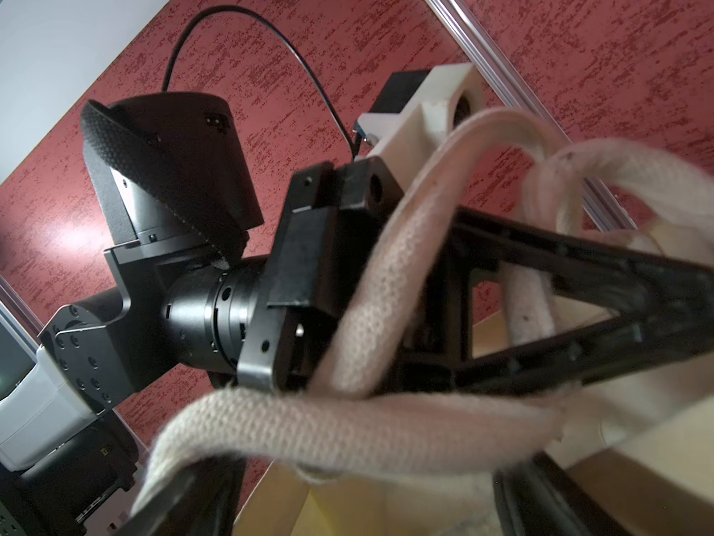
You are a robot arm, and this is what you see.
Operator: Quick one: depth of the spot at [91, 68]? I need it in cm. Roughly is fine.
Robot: 59 cm.
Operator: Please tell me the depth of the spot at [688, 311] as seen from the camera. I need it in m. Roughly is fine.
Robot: 0.07 m.
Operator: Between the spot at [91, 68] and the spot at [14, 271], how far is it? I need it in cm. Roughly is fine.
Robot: 43 cm.
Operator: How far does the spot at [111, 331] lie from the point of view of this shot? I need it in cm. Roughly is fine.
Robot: 14 cm.
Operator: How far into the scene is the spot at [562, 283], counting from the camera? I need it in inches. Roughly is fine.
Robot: 4 in.
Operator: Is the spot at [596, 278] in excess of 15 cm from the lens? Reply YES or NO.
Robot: NO.
